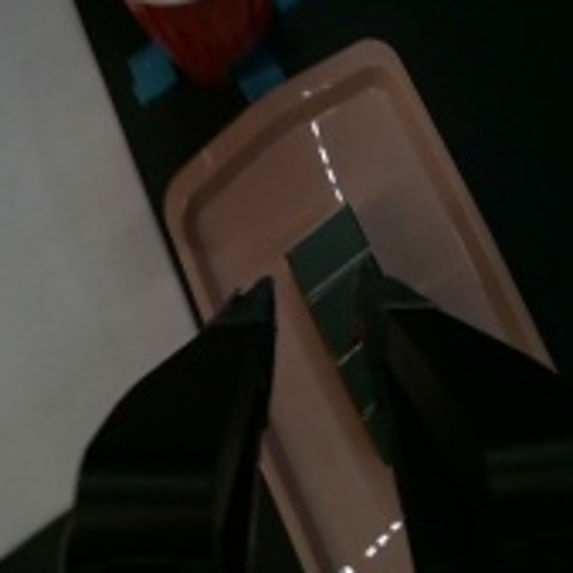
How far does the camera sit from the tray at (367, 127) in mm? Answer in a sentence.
The tray at (367, 127) lies at roughly 314 millimetres from the camera.
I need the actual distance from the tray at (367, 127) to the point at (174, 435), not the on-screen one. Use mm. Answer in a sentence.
A string stretched from the tray at (367, 127) to the point at (174, 435) would measure 260 millimetres.
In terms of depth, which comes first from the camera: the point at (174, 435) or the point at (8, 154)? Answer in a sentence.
Between the point at (174, 435) and the point at (8, 154), the one more in the foreground is the point at (174, 435).
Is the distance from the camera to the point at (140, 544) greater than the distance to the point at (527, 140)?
nope
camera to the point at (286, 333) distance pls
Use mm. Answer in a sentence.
The depth of the point at (286, 333) is 300 millimetres.
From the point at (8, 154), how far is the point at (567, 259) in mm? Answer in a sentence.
The distance from the point at (8, 154) to the point at (567, 259) is 335 millimetres.
